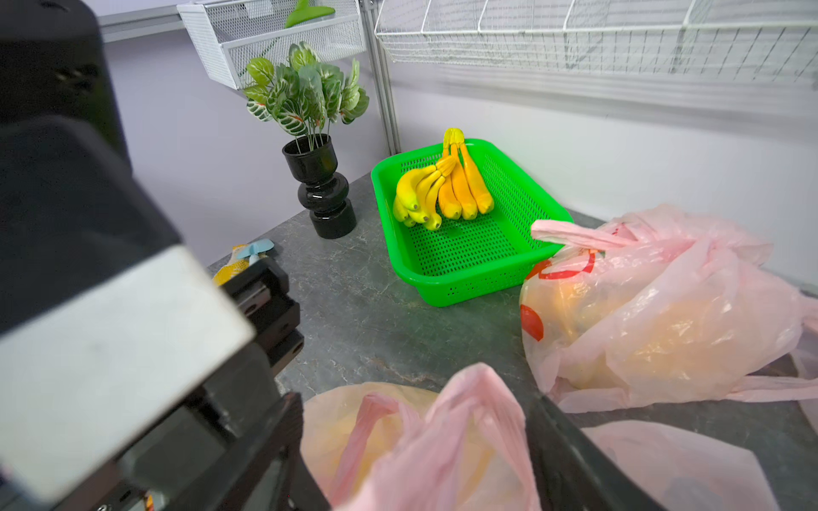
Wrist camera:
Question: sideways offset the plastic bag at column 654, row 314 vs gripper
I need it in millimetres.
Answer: Should be 210 millimetres right.

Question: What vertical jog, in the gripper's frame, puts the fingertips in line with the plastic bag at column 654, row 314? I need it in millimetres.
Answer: Go 72 millimetres down.

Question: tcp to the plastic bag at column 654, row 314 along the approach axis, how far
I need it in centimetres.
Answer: Roughly 13.8 centimetres.

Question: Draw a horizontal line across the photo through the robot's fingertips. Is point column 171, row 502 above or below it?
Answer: Point column 171, row 502 appears below the robot's fingertips in the photo.

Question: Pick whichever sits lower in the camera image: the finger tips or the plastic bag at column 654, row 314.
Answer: The finger tips are lower in the camera image.

